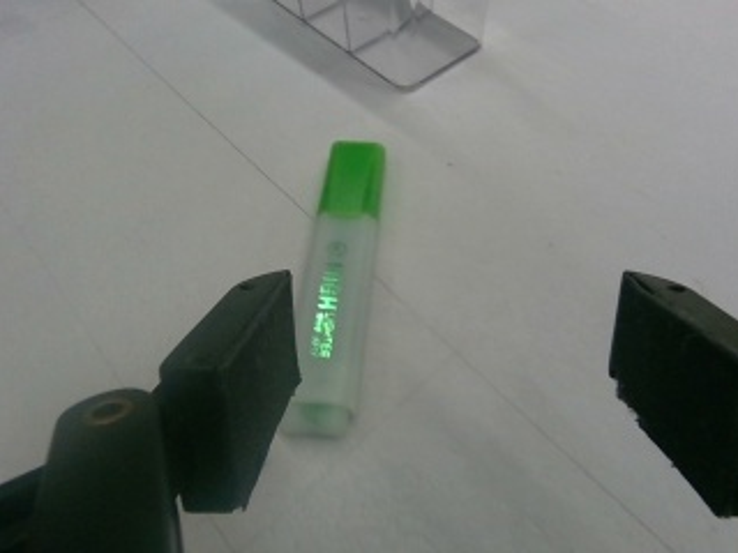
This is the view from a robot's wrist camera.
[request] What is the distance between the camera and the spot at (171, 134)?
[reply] 24.4 cm.
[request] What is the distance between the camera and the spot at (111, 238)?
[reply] 21.5 cm.
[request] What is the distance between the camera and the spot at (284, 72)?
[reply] 26.2 cm.
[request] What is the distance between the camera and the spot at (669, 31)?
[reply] 26.1 cm.
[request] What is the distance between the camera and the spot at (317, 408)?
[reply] 15.6 cm.
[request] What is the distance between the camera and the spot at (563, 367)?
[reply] 17.0 cm.
